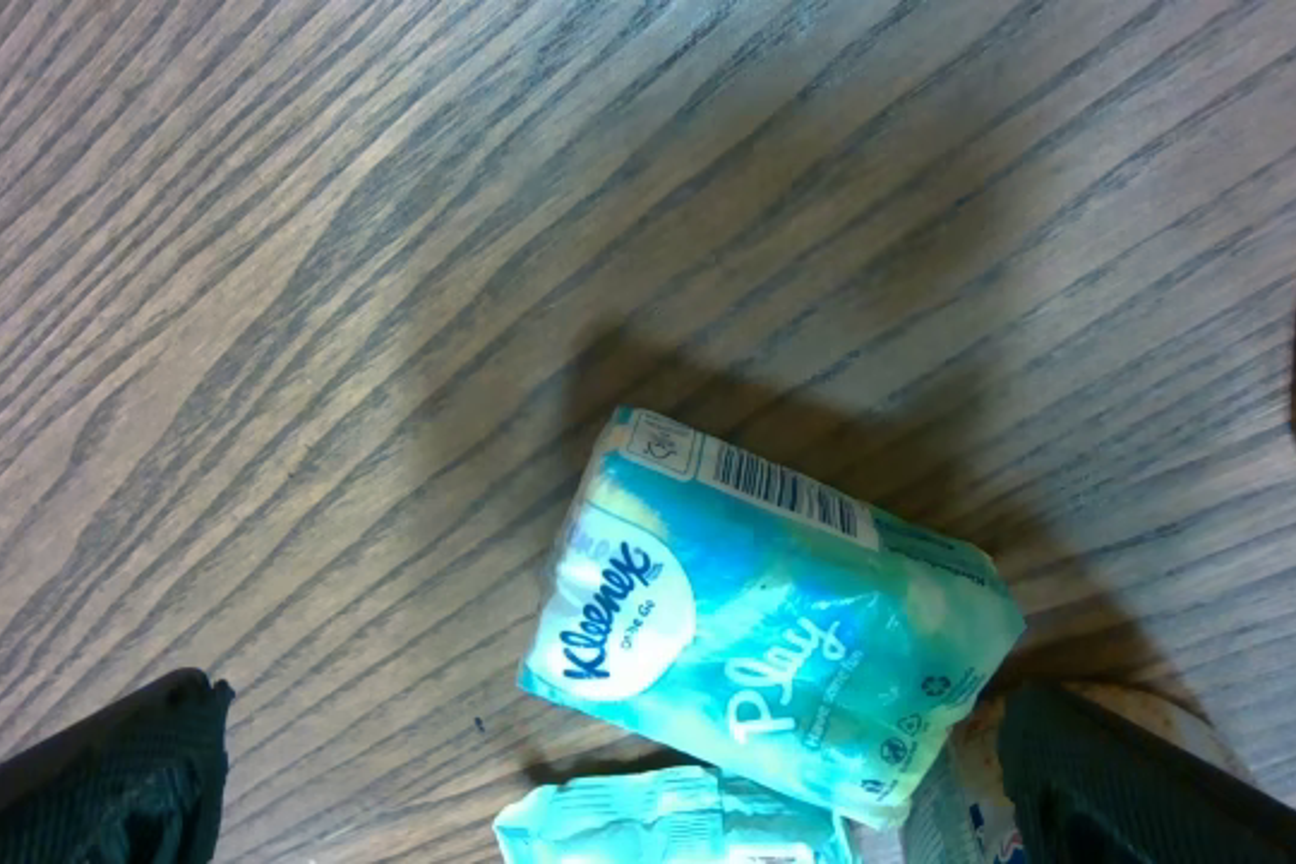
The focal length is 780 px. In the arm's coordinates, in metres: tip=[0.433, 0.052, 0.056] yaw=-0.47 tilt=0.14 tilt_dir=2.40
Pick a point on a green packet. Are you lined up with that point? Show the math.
Green packet: at (690, 814)
Where the gripper would land: (654, 589)
Error right in the picture ≈ 0.007 m
Error up in the picture ≈ -0.084 m
Picture right, in the arm's axes = (cos(yaw), sin(yaw)) = (cos(-0.47), sin(-0.47)) = (0.892, -0.453)
Picture up, in the arm's axes = (-sin(yaw), cos(yaw)) = (0.453, 0.892)
Move = error right × picture right + error up × picture up = 0.007 × (0.892, -0.453) + (-0.084) × (0.453, 0.892) = (-0.032, -0.078) m
New position = tip + move = (0.433, 0.052) + (-0.032, -0.078) = (0.401, -0.026) m
Distance to move = √((-0.032)² + (-0.078)²) = 0.084 m
Lined up (within 0.02 m)? 0.084 ≥ 0.02, so no
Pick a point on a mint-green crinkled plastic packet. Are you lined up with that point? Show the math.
Mint-green crinkled plastic packet: at (774, 627)
Where the gripper would land: (654, 589)
Error right in the picture ≈ 0.018 m
Error up in the picture ≈ -0.004 m
Picture right, in the arm's axes = (cos(yaw), sin(yaw)) = (cos(-0.47), sin(-0.47)) = (0.892, -0.453)
Picture up, in the arm's axes = (-sin(yaw), cos(yaw)) = (0.453, 0.892)
Move = error right × picture right + error up × picture up = 0.018 × (0.892, -0.453) + (-0.004) × (0.453, 0.892) = (0.014, -0.012) m
New position = tip + move = (0.433, 0.052) + (0.014, -0.012) = (0.447, 0.040) m
Distance to move = √(0.014² + (-0.012)²) = 0.018 m
Lined up (within 0.02 m)? 0.018 < 0.02, so yes
